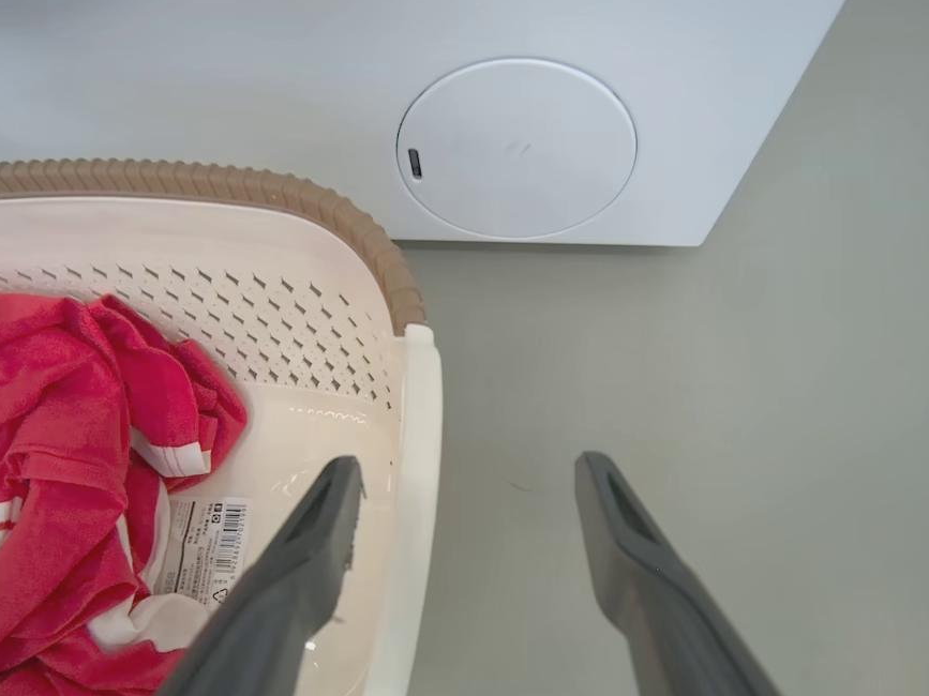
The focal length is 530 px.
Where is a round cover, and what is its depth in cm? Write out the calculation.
Position in the image: (515, 147)
Edges: (398, 148), (637, 148)
Span in pixels = 637 - 398 = 239 px
Real span ≈ 12.4 cm
Distance = focal length · real span / span in pixels = 530 · 12.4 / 239 = 27.5 cm
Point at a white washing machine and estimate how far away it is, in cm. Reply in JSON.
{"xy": [201, 80], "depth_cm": 24.6}
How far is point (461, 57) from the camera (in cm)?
23.4
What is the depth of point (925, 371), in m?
0.317
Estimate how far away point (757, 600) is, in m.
0.277
